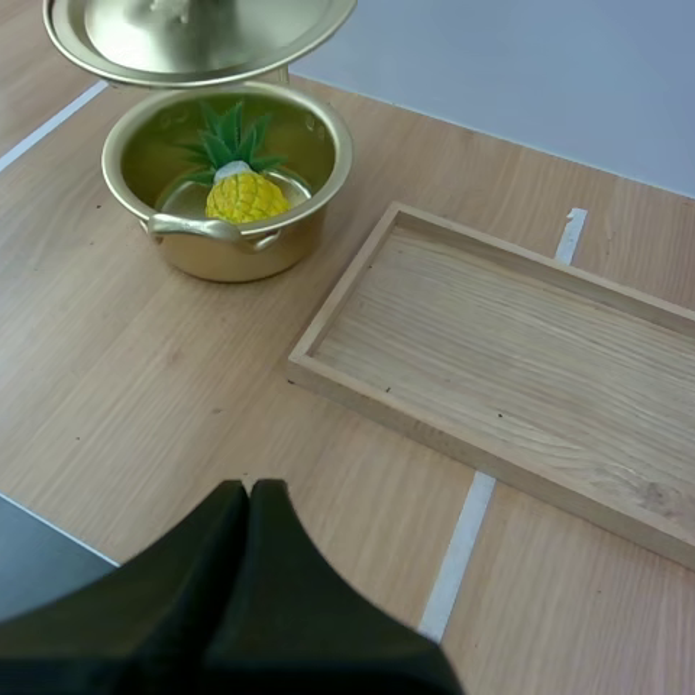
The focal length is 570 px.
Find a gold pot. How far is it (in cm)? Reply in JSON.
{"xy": [145, 167], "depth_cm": 41.1}
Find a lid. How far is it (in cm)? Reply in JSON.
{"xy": [174, 44], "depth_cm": 29.7}
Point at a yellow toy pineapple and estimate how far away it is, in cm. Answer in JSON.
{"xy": [245, 196], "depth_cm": 37.1}
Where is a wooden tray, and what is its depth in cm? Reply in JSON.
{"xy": [605, 398], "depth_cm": 34.7}
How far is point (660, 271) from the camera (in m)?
0.42
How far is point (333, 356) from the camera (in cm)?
35.9
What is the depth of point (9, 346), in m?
0.37
